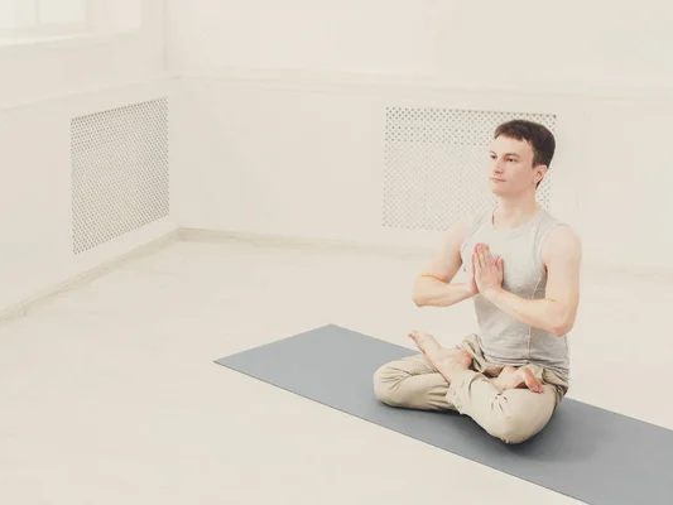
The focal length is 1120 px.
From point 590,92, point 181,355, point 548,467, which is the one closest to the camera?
point 548,467

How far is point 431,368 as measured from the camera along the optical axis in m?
2.96

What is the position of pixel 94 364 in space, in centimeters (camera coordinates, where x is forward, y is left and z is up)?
(325, 70, -32)

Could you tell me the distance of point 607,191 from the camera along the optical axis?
4313 millimetres

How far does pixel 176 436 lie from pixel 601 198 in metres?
2.23

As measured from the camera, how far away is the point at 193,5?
4.72m

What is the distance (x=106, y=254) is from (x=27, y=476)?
189 centimetres

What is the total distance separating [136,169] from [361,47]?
103 cm

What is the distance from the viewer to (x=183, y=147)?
4800mm

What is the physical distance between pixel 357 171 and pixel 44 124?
135 cm

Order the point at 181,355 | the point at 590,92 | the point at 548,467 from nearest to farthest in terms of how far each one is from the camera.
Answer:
the point at 548,467
the point at 181,355
the point at 590,92

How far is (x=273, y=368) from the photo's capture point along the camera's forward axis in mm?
3223

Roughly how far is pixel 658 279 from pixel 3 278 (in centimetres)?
242

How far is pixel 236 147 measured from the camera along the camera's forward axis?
4.75 meters

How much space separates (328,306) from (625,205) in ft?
4.15

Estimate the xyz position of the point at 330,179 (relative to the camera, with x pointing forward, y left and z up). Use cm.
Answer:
(468, 3, 30)

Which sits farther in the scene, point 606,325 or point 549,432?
point 606,325

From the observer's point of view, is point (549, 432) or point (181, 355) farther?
point (181, 355)

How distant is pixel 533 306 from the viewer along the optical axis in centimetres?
266

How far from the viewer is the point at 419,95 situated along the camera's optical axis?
4473 millimetres

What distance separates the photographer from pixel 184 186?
4847 millimetres

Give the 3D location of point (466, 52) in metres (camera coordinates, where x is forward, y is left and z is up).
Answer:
(4.42, -0.51, 0.79)
